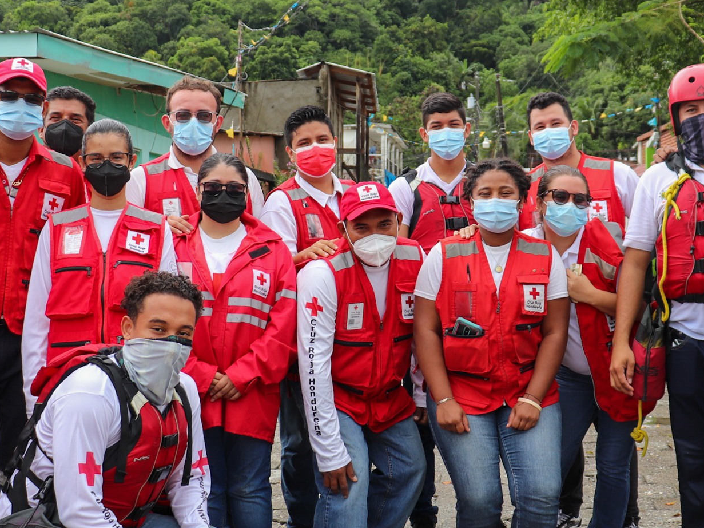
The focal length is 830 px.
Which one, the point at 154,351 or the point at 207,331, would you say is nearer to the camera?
the point at 154,351

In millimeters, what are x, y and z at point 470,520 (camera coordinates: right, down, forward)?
(534, 1153, 3748)

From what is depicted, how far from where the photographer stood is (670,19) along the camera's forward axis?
10.9 meters

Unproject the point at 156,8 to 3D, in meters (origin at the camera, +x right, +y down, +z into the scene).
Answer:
(-9.34, -12.25, 40.24)

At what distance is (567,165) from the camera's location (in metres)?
4.48

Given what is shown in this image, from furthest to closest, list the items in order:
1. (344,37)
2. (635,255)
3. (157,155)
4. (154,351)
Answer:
(344,37) > (157,155) > (635,255) > (154,351)

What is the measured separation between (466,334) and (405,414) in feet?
1.77

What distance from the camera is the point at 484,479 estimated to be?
147 inches

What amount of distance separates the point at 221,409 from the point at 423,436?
3.89ft

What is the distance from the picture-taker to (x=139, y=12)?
4061cm

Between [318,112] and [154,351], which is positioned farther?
[318,112]

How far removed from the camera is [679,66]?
15853mm

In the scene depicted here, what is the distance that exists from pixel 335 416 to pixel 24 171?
1.90 metres

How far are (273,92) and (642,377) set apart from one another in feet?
77.3

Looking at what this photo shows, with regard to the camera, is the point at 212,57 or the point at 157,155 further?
the point at 212,57

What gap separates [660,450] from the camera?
6.49 m

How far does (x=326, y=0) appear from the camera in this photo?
49019 millimetres

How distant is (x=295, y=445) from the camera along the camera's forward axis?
4.16 metres

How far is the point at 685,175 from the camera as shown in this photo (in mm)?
3597

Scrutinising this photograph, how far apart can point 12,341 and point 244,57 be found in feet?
101

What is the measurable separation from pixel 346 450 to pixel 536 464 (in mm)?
851

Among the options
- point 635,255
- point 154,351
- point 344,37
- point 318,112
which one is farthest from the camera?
point 344,37

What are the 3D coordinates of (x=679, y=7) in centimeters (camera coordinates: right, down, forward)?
(436, -341, 1081)
